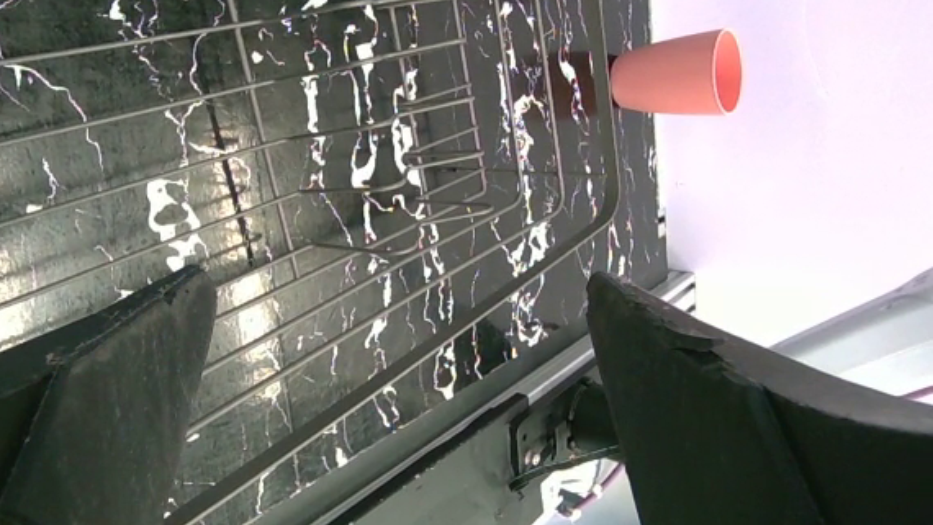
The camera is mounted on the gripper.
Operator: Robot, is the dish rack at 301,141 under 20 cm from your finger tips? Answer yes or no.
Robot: no
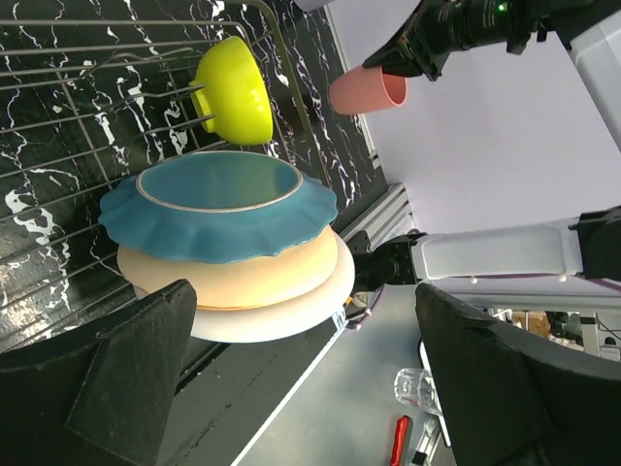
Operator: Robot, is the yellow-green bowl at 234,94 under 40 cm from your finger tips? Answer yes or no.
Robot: yes
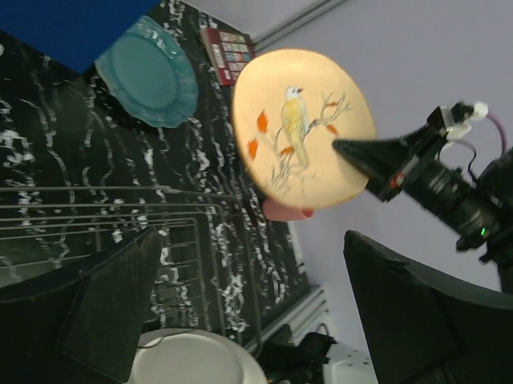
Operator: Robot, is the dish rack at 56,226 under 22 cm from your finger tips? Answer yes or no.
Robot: no
